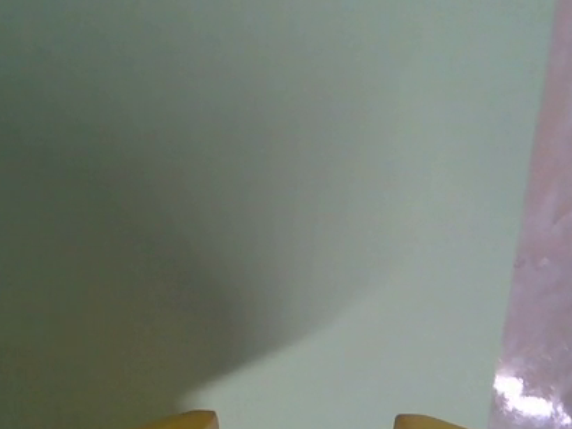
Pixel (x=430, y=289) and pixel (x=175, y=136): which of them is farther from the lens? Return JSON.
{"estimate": "pixel (x=430, y=289)"}

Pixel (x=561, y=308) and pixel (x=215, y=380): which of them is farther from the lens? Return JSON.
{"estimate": "pixel (x=561, y=308)"}

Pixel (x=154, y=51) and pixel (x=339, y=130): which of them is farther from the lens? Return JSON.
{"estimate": "pixel (x=339, y=130)"}

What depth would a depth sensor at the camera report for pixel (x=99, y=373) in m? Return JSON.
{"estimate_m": 0.082}

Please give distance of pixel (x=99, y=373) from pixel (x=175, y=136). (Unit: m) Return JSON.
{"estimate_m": 0.037}

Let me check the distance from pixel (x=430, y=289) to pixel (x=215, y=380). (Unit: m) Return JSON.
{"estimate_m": 0.061}

